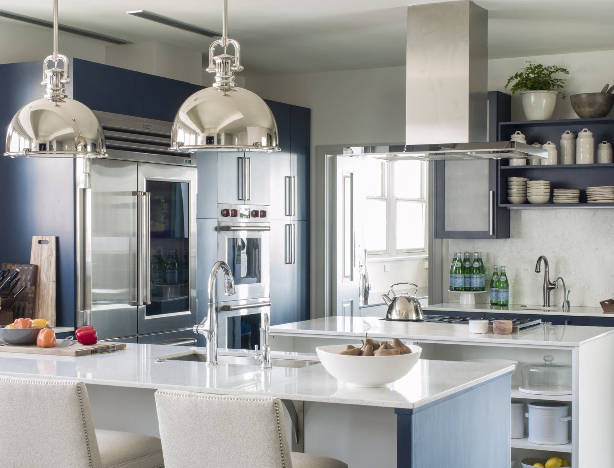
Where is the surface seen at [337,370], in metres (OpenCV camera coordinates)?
(0.10, 0.44, 3.18)

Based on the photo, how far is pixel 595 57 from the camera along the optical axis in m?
6.87

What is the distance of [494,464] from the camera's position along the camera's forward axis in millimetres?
3572

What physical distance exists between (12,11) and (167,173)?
1.26 metres

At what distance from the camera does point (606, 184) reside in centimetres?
678

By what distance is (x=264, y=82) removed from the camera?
7893 millimetres

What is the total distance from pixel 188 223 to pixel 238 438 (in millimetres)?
3373

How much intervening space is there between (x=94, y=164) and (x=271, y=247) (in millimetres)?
2100

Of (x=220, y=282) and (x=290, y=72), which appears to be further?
(x=290, y=72)

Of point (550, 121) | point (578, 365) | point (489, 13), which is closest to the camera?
point (578, 365)

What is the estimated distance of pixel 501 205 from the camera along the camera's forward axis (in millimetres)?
6895

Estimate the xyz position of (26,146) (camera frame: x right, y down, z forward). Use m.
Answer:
(-1.05, -0.33, 3.63)

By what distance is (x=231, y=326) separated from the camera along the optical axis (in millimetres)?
6442

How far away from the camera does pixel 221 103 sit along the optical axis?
3368 mm

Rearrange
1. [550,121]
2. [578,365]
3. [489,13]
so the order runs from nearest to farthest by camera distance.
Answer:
[578,365] → [489,13] → [550,121]

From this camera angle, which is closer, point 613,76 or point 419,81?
point 419,81

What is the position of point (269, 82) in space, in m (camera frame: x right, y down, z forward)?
(-0.30, -1.21, 7.89)

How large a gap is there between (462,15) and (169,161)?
6.25 ft

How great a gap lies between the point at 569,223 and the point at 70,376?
4.53 m

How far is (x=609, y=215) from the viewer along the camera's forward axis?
6.89 metres

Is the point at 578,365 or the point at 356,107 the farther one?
the point at 356,107

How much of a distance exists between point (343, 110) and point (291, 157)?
59cm

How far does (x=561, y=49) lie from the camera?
267 inches
